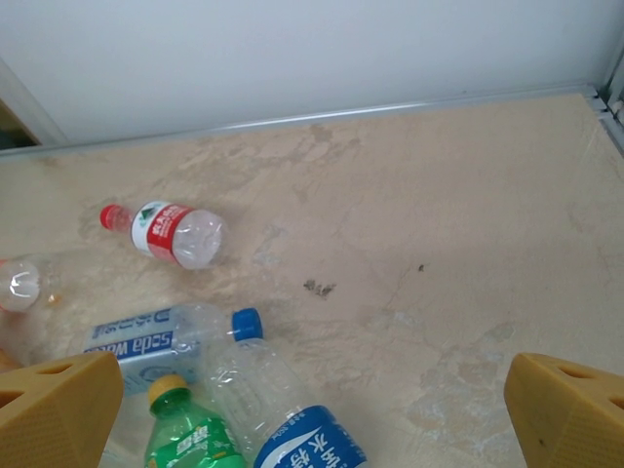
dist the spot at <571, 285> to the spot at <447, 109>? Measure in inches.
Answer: The vector from the spot at <571, 285> to the spot at <447, 109> has a length of 11.0 in.
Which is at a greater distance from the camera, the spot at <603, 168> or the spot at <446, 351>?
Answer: For the spot at <603, 168> versus the spot at <446, 351>, the deeper object is the spot at <603, 168>.
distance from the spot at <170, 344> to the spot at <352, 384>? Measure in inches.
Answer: The spot at <352, 384> lies at a distance from the spot at <170, 344> of about 5.9 in.
